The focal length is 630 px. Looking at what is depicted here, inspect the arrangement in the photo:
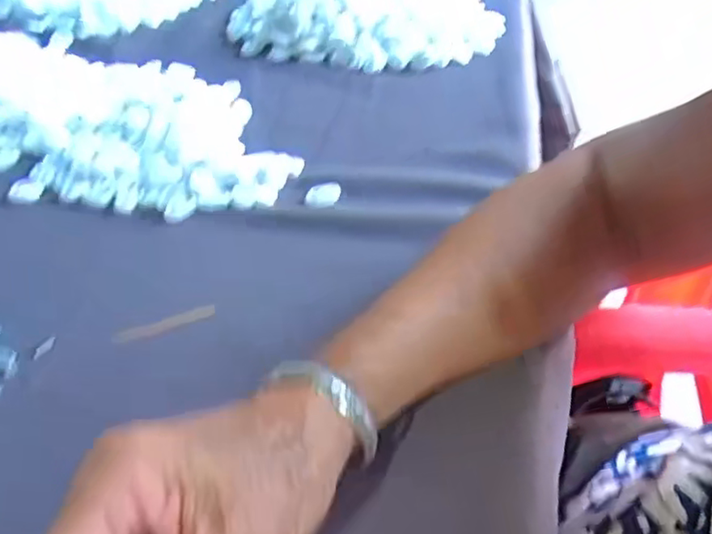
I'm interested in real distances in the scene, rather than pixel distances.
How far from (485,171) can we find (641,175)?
0.478ft

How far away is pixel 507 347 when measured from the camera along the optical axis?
0.306 m

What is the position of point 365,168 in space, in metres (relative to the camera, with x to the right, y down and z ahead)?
(0.007, -0.070, 0.452)

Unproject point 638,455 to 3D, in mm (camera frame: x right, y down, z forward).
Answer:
(150, 100, 336)

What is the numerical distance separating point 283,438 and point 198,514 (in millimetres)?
38

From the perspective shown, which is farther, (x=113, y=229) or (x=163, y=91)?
(x=163, y=91)

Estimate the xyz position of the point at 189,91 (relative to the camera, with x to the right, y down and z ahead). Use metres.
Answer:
(-0.139, -0.147, 0.529)

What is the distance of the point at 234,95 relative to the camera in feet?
1.751

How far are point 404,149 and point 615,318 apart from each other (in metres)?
0.193

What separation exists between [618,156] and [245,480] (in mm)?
244

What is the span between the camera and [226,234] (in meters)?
0.415

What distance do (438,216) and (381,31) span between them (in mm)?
241

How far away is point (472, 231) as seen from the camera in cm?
31.6

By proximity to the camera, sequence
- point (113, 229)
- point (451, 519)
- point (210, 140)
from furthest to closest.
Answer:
point (210, 140) → point (113, 229) → point (451, 519)

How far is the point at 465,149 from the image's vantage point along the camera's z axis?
18.68 inches

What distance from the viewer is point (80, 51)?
1.964ft

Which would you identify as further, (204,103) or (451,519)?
(204,103)

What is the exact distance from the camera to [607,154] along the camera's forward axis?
32.9cm

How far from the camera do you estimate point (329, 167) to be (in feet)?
1.502

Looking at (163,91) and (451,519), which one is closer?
(451,519)

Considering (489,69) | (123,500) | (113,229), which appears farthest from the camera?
(489,69)

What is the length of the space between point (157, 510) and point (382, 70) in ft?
1.462

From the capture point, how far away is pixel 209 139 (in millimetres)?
470
